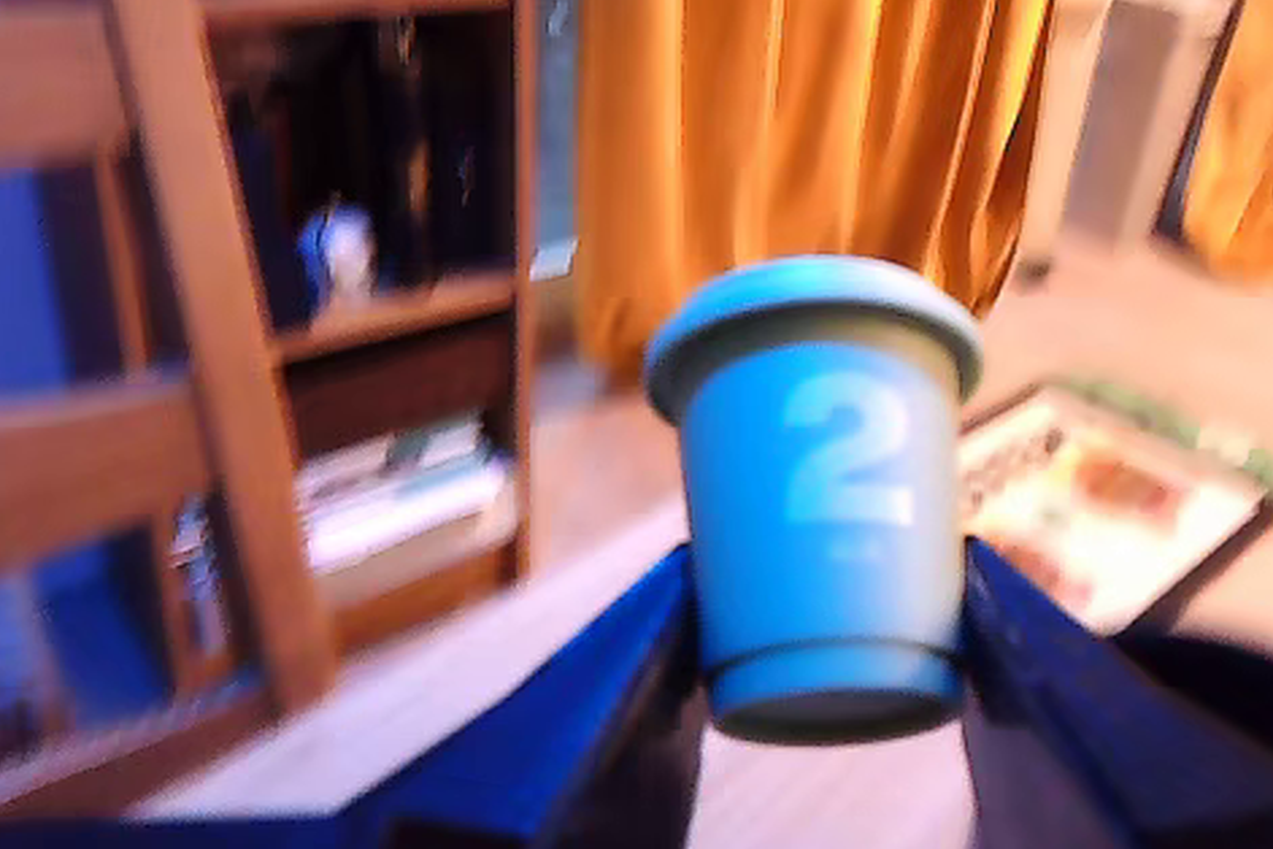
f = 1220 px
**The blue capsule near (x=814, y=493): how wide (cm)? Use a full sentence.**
The blue capsule near (x=814, y=493) is approximately 2.6 centimeters in width.

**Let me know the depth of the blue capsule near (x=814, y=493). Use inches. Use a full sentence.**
The blue capsule near (x=814, y=493) appears at a camera distance of 4.4 inches.

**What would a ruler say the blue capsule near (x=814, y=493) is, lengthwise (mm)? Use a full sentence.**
A ruler laid along the blue capsule near (x=814, y=493) would read about 47 millimeters.

